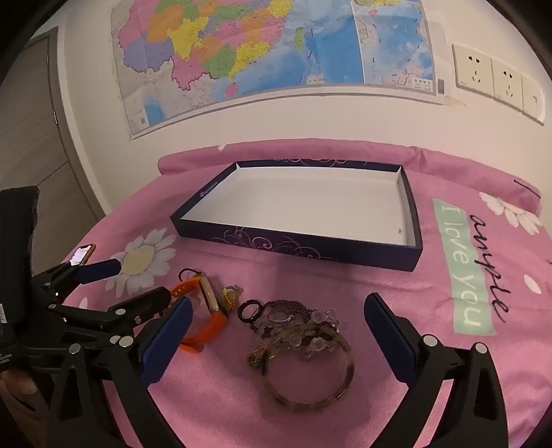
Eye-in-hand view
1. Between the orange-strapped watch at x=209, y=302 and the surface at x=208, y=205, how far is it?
7.5 inches
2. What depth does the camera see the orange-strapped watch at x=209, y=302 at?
6.2 inches
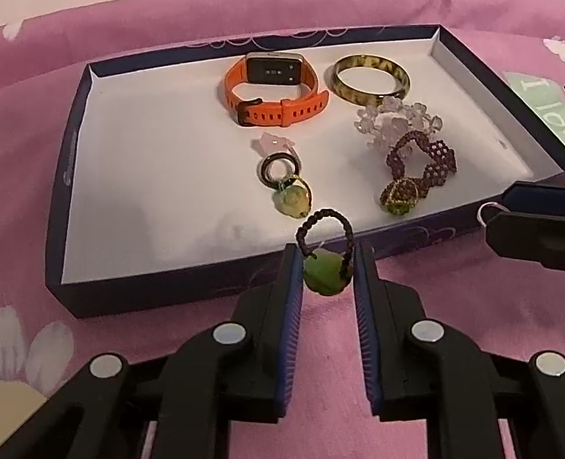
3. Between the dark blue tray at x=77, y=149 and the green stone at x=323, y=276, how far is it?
7.2 inches
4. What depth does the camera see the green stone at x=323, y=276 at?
4.9 inches
